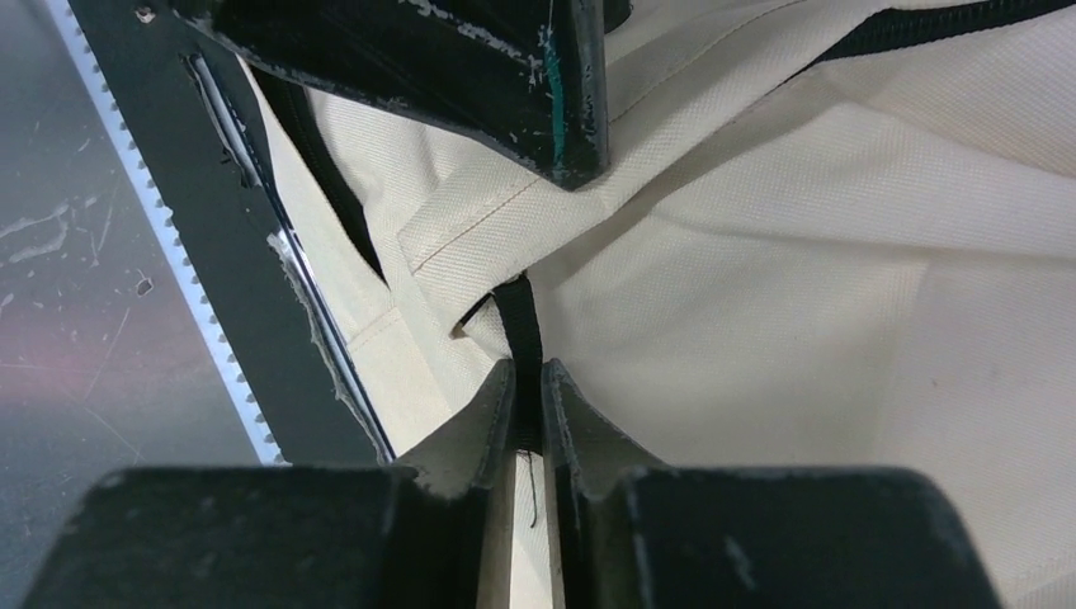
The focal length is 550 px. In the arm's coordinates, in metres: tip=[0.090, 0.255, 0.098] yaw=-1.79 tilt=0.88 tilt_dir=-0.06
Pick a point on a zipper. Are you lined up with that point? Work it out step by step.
Zipper: at (898, 28)
Going straight down, the gripper lands at: (529, 367)
Gap right in the picture ≈ 0.095 m
Gap up in the picture ≈ 0.089 m
Picture right, in the arm's axes = (cos(yaw), sin(yaw)) = (cos(-1.79), sin(-1.79)) = (-0.217, -0.976)
Picture up, in the arm's axes = (-sin(yaw), cos(yaw)) = (0.976, -0.217)
Move = gap right · picture right + gap up · picture up = 0.095 · (-0.217, -0.976) + 0.089 · (0.976, -0.217) = (0.066, -0.112) m
New position = tip + move = (0.090, 0.255) + (0.066, -0.112) = (0.156, 0.143) m
Distance to move = √(0.066² + (-0.112)²) = 0.130 m
Lined up (within 0.02 m)? 0.130 ≥ 0.02, so no
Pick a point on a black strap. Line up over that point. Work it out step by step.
Black strap: at (513, 294)
Going straight down, the gripper lands at: (529, 367)
Gap right in the picture ≈ -0.004 m
Gap up in the picture ≈ 0.021 m
Picture right, in the arm's axes = (cos(yaw), sin(yaw)) = (cos(-1.79), sin(-1.79)) = (-0.217, -0.976)
Picture up, in the arm's axes = (-sin(yaw), cos(yaw)) = (0.976, -0.217)
Move = gap right · picture right + gap up · picture up = -0.004 · (-0.217, -0.976) + 0.021 · (0.976, -0.217) = (0.021, -0.001) m
New position = tip + move = (0.090, 0.255) + (0.021, -0.001) = (0.111, 0.254) m
Distance to move = √(0.021² + (-0.001)²) = 0.021 m
Already lined up (within 0.02 m)? 0.021 ≥ 0.02, so no
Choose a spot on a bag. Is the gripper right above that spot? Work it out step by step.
Bag: at (801, 278)
Going straight down, the gripper lands at: (529, 367)
Gap right in the picture ≈ 0.075 m
Gap up in the picture ≈ 0.025 m
Picture right, in the arm's axes = (cos(yaw), sin(yaw)) = (cos(-1.79), sin(-1.79)) = (-0.217, -0.976)
Picture up, in the arm's axes = (-sin(yaw), cos(yaw)) = (0.976, -0.217)
Move = gap right · picture right + gap up · picture up = 0.075 · (-0.217, -0.976) + 0.025 · (0.976, -0.217) = (0.008, -0.079) m
New position = tip + move = (0.090, 0.255) + (0.008, -0.079) = (0.098, 0.176) m
Distance to move = √(0.008² + (-0.079)²) = 0.079 m
Lined up (within 0.02 m)? 0.079 ≥ 0.02, so no
